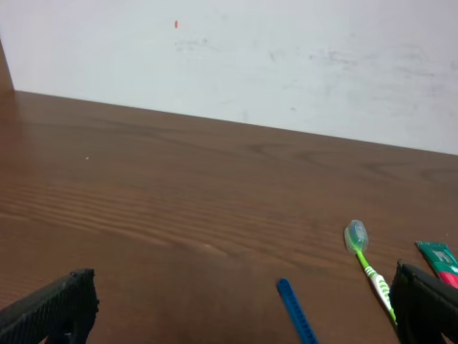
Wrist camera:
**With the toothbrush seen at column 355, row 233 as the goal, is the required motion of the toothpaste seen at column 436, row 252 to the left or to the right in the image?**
Left.

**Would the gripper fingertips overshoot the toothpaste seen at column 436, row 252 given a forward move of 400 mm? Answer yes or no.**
Yes.

